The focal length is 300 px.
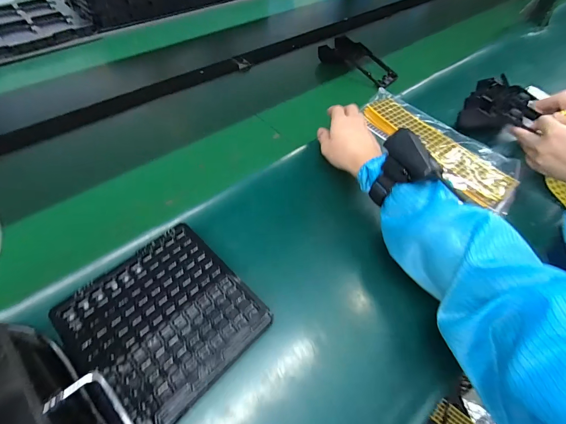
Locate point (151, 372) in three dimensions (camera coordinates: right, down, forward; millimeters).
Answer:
(-122, 149, 278)

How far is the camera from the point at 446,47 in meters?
0.859

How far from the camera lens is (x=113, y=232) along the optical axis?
436 millimetres

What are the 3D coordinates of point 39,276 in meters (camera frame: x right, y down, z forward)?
(-0.300, 0.080, 0.372)

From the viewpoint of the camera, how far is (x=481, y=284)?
0.262 metres

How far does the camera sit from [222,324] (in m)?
0.306

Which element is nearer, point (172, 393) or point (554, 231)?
point (172, 393)

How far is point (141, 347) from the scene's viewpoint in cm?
29.1

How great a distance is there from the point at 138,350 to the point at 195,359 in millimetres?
58

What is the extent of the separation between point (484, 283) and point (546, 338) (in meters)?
0.058

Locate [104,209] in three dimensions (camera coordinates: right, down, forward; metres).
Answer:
(-0.261, -0.003, 0.440)

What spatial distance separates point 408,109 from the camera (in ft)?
1.857

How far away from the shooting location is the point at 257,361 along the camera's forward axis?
35.2cm

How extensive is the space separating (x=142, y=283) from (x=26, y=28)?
838 millimetres

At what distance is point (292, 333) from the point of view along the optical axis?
0.370 meters

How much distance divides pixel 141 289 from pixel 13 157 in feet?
1.251

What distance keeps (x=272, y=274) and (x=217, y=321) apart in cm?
10.1

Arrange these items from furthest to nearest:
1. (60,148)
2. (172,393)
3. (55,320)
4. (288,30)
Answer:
(288,30)
(60,148)
(55,320)
(172,393)

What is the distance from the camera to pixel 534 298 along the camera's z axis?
0.222 m

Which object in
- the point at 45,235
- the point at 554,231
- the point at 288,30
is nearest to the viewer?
the point at 45,235

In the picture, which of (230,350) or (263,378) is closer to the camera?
(230,350)

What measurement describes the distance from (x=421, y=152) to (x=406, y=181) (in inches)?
1.39

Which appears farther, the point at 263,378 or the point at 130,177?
the point at 130,177
